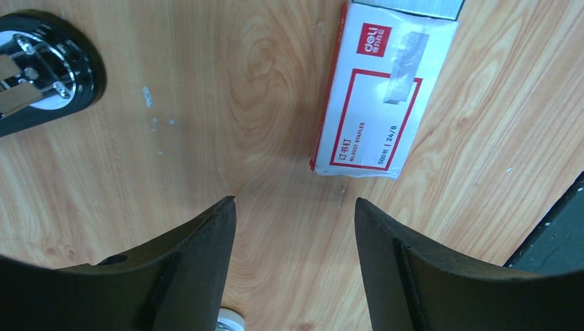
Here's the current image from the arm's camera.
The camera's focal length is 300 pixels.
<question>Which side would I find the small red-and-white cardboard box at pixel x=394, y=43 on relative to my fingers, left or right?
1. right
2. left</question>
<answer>1.</answer>
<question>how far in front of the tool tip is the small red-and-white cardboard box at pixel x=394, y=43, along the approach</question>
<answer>1.8 cm</answer>
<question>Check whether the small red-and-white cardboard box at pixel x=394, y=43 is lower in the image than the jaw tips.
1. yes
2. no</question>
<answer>2.</answer>
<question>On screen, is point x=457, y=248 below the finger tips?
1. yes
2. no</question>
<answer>1.</answer>
